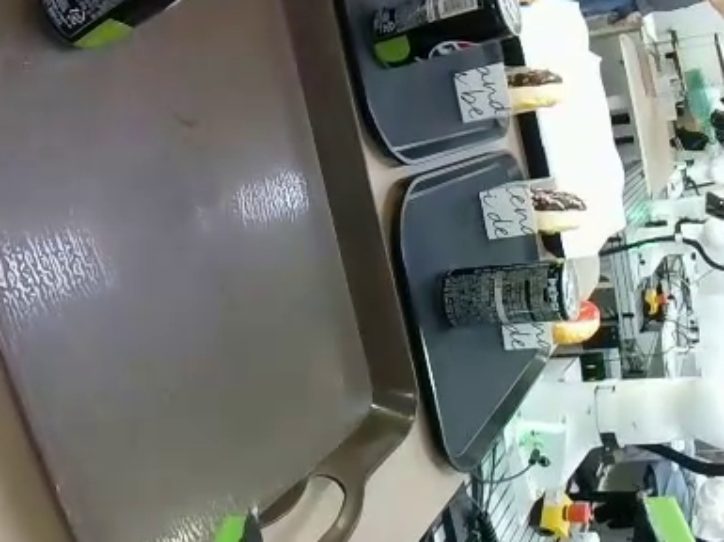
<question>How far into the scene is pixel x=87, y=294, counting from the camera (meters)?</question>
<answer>About 0.284 meters.</answer>
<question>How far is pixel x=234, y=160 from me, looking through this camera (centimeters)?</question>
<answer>Estimated at 37.5 centimeters.</answer>
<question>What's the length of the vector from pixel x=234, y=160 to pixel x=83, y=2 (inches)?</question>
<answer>Straight line: 5.4 inches.</answer>
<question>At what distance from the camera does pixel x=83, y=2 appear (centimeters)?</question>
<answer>Roughly 25.4 centimeters.</answer>
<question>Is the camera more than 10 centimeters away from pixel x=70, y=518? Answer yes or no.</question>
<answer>Yes</answer>
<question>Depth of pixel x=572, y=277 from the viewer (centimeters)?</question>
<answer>Roughly 53.9 centimeters.</answer>
